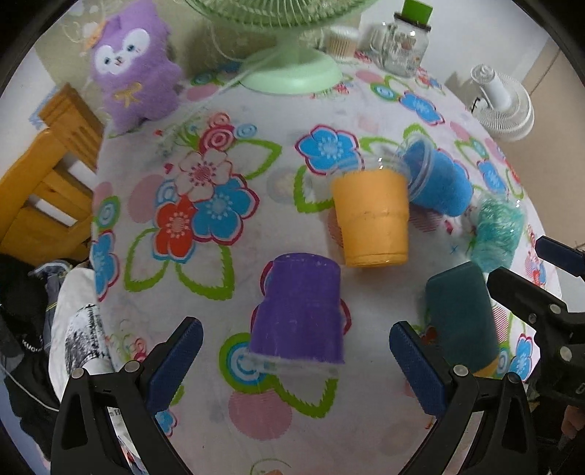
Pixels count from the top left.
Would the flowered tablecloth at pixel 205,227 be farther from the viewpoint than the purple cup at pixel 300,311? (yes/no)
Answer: yes
